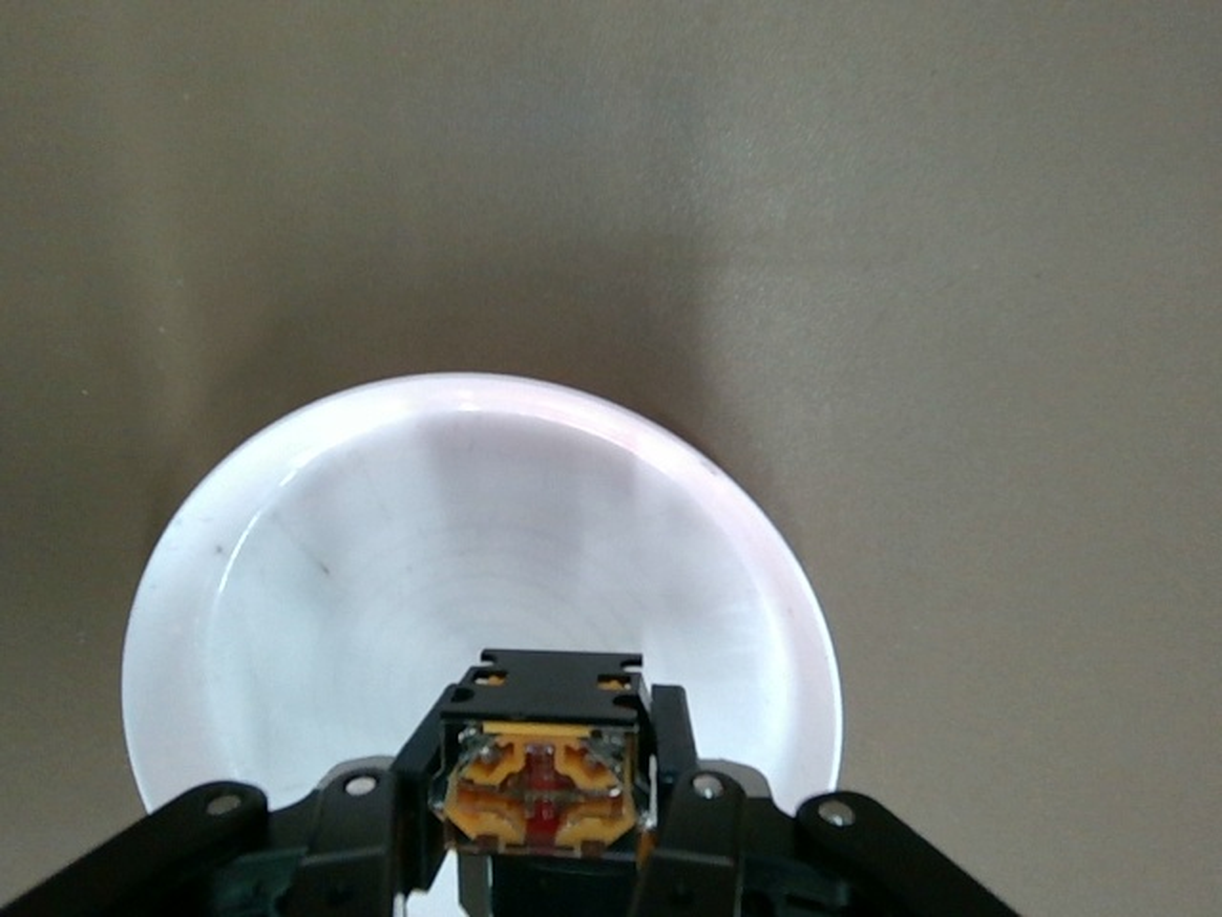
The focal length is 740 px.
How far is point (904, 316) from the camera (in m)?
0.184
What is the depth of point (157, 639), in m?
0.193
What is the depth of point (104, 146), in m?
0.182
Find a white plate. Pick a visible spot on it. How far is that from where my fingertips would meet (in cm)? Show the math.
Where the fingertips would meet: at (567, 730), depth ≈ 16.4 cm
White plate: at (422, 520), depth ≈ 19.5 cm
Forward = object depth − fingertip depth = 19.5 − 16.4 = 3.1 cm
Right of the fingertips ≈ -4.0 cm
Down from the fingertips ≈ -4.4 cm
Total distance = √(forward² + right² + down²) = √(3.1² + (-4.0)² + (-4.4)²) = 6.7 cm
